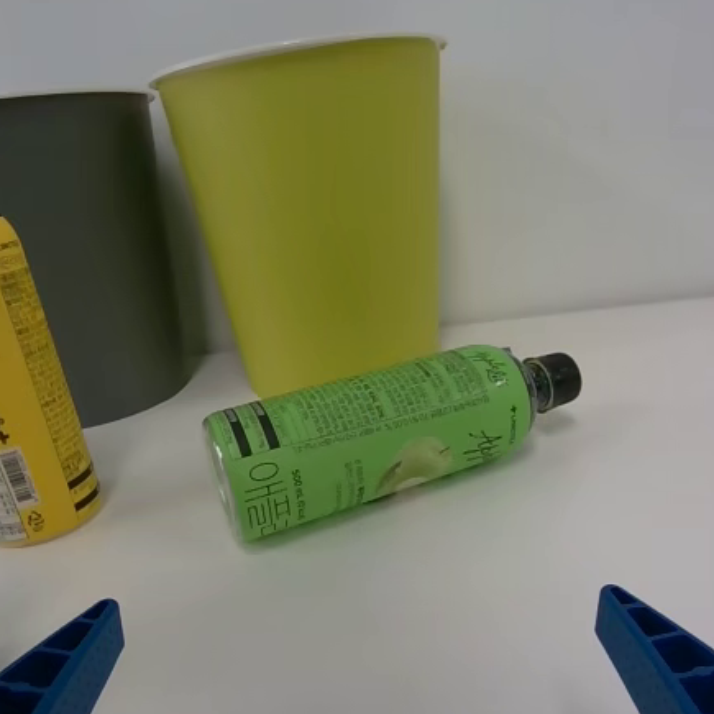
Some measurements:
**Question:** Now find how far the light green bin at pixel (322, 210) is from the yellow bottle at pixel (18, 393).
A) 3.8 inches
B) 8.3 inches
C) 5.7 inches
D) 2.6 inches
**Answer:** B

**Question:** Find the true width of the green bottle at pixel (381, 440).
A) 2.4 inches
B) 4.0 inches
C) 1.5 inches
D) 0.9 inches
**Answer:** A

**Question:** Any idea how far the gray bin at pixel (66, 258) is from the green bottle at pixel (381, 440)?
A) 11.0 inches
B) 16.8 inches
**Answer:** A

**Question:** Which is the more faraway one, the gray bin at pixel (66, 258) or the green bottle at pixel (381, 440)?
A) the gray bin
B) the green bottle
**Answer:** A

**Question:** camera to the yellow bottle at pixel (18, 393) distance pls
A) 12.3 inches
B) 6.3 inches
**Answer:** A

